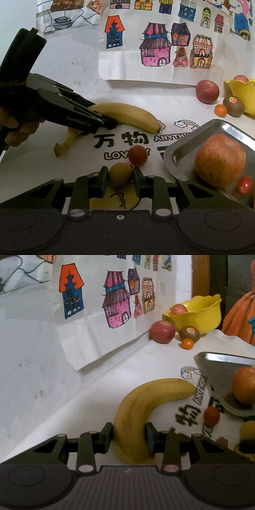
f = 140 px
Input: what is distance of the small round yellow-brown fruit at (120,175) to the camera
Roughly is fine. Don't use digits.
Output: Twelve centimetres.
Input: Which one is more in the foreground, the cherry tomato at (138,156) or the spot at (119,145)?
Output: The cherry tomato at (138,156).
Input: Depth to the apple at (219,160), please. Roughly is fine. Don't use digits.
Output: Thirteen centimetres.
Input: Tell me how far into the scene the metal tray at (182,148) sits, measured from the camera. Roughly is fine. Don't use digits.
Output: Twenty centimetres.
Input: Which one is more distant from the lens: the spot at (7,160) or the spot at (79,49)?
Output: The spot at (79,49).
Input: Which one's nearer, the spot at (97,37) or the spot at (20,190)?
Output: The spot at (20,190).
Input: Estimate how far from the lens the spot at (168,13) is. Roughly is fine. Don't use digits.
Output: Twenty-six centimetres.
